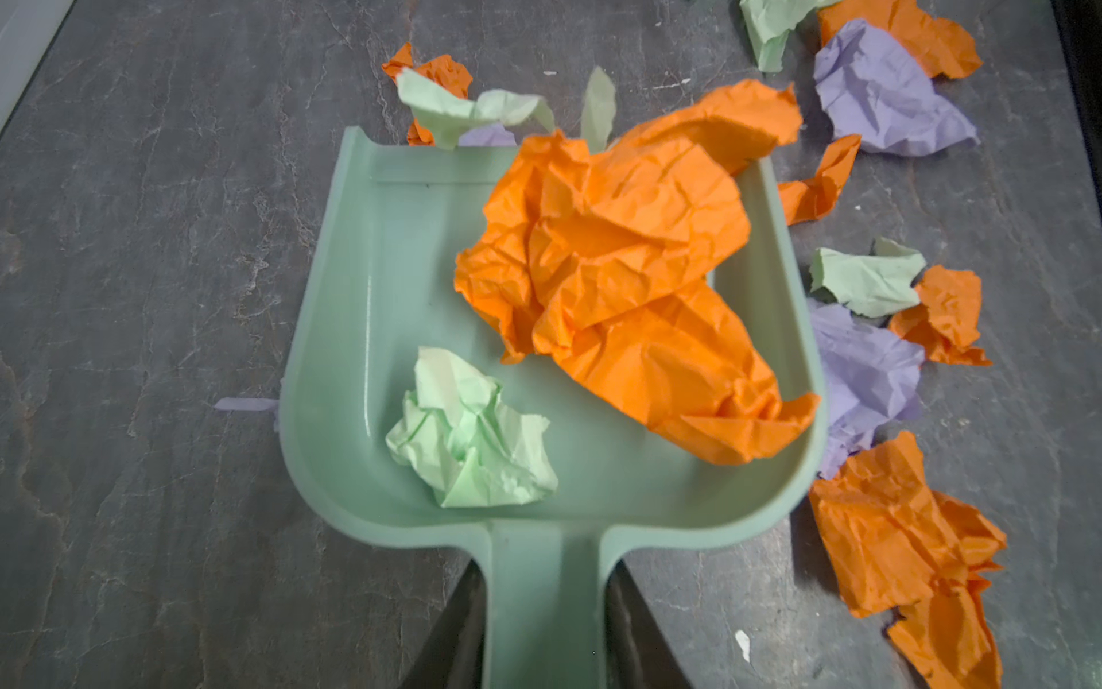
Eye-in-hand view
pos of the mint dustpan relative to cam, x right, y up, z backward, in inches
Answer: (-2.5, 0.3, -5.1)
